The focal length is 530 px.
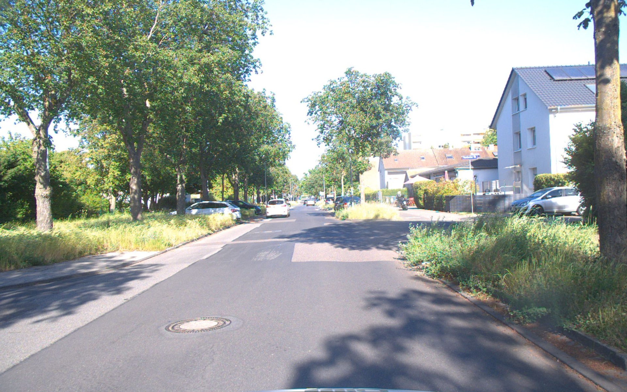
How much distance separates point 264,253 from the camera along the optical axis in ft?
47.7

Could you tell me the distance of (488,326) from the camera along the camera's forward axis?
6.26 m

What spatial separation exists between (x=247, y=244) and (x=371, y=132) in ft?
60.1

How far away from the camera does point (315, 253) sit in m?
14.3

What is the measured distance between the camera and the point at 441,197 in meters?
37.1

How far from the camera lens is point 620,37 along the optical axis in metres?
6.50

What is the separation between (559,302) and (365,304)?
8.57 ft

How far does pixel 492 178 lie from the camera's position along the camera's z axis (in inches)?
1969

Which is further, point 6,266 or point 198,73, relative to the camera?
point 198,73

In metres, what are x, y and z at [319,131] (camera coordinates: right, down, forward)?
(0.09, -3.97, 35.67)

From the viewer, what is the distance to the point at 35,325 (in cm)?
685

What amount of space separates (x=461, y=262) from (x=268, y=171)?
67162 mm

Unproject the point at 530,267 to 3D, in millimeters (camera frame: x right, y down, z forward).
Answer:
(2910, 972, 7247)

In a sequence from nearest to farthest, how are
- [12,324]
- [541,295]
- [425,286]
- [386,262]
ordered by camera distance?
1. [541,295]
2. [12,324]
3. [425,286]
4. [386,262]

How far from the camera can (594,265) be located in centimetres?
642

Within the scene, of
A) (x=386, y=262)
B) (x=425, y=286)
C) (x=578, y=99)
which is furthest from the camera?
(x=578, y=99)

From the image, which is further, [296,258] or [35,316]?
[296,258]

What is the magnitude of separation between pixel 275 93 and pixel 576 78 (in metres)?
22.4

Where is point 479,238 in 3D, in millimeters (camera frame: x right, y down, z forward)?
(3036, 826, 9938)

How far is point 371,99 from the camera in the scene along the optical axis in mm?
34366

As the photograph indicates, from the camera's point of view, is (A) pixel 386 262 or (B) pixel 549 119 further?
(B) pixel 549 119

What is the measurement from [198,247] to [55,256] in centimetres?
500

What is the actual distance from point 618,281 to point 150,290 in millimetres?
7148
